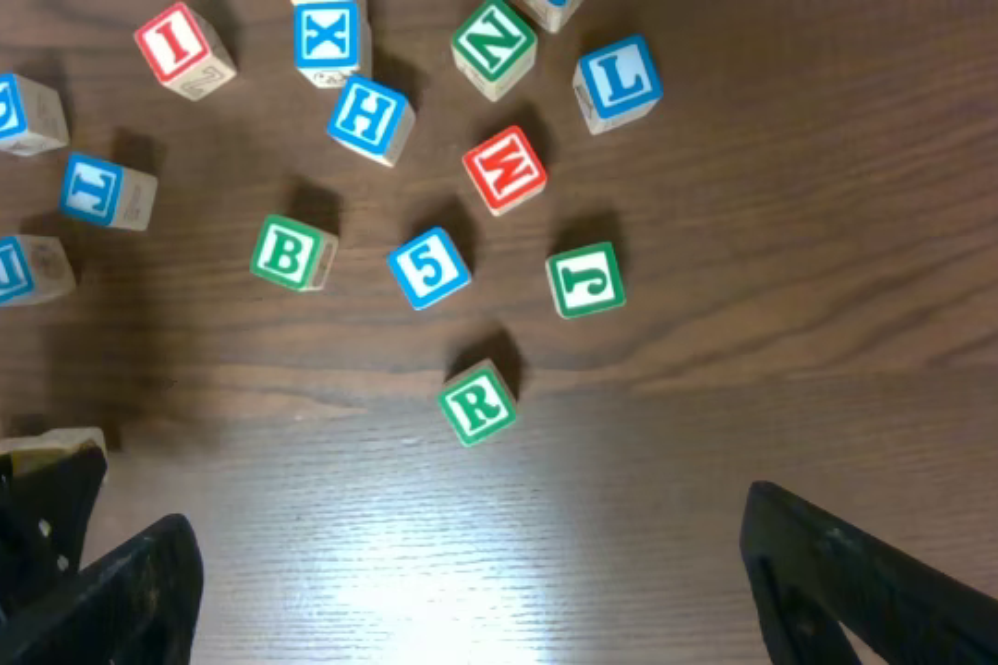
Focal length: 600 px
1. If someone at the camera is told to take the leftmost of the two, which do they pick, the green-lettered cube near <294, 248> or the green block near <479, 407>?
The green-lettered cube.
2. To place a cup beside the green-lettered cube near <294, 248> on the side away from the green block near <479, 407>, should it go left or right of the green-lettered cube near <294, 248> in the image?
Left.
